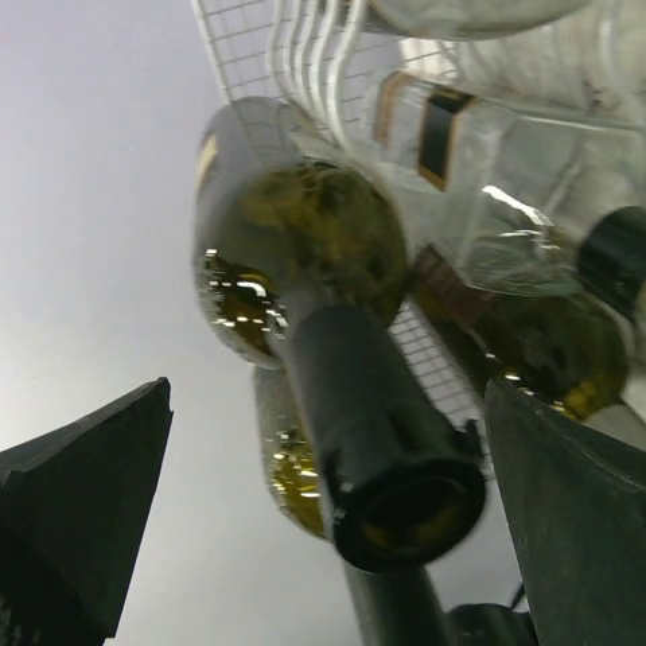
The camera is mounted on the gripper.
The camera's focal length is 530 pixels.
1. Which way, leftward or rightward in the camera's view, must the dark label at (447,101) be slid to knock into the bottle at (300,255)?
leftward
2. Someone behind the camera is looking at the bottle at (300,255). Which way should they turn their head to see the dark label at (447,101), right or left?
right
